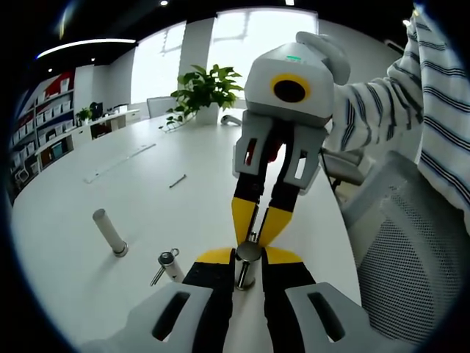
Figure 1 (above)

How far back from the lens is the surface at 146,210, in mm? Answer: 218 millimetres
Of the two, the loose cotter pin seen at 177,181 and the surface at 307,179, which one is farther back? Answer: the loose cotter pin seen at 177,181
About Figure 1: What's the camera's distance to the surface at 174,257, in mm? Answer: 100 millimetres
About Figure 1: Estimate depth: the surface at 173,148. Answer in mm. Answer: 457 millimetres
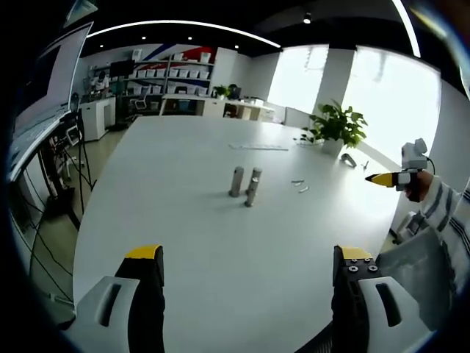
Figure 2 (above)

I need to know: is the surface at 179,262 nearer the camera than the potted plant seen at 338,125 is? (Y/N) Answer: Y
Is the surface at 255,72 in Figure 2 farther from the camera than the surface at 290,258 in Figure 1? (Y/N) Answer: Y
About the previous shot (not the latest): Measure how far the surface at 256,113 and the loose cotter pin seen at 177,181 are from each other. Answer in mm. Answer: 227 millimetres
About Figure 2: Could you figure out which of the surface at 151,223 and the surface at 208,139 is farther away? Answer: the surface at 208,139
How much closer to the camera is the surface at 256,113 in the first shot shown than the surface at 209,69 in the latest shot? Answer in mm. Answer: 3807 millimetres
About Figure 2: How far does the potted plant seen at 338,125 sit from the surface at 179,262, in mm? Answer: 1022 millimetres
